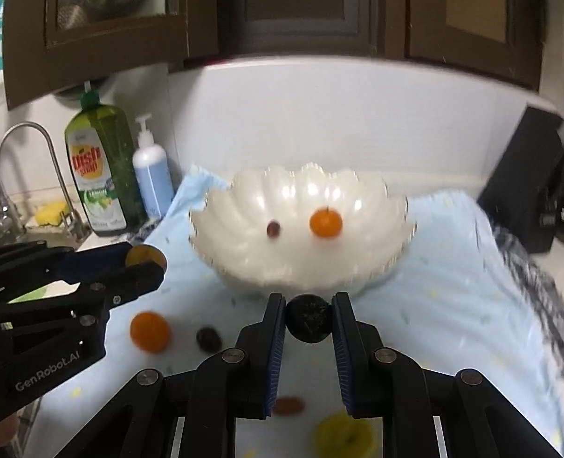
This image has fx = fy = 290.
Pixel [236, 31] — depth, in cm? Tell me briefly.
Pixel [236, 31] sits 48 cm from the camera.
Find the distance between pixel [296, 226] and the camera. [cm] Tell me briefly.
The depth of pixel [296, 226] is 43 cm.
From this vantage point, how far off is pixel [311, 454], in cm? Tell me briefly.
Seen from the camera, pixel [311, 454] lies at a depth of 18 cm.
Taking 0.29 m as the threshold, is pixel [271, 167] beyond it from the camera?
yep
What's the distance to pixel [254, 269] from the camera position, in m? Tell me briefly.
The camera sees pixel [254, 269] at a depth of 0.36 m.
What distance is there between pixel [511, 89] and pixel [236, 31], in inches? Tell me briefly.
The segment joining pixel [511, 89] and pixel [236, 31] has a length of 22 in.
